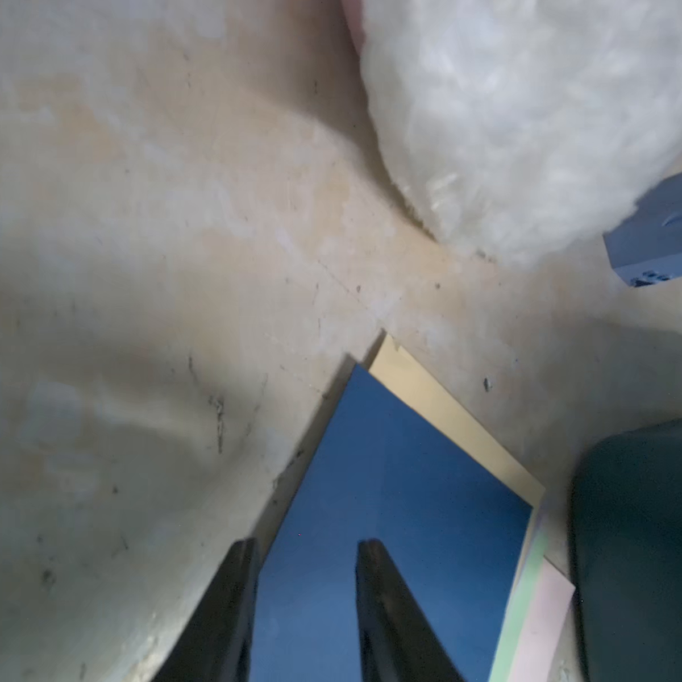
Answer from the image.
The gripper tips — how far from the dark teal storage box at x=653, y=531, in cm? Digits only.

16.8

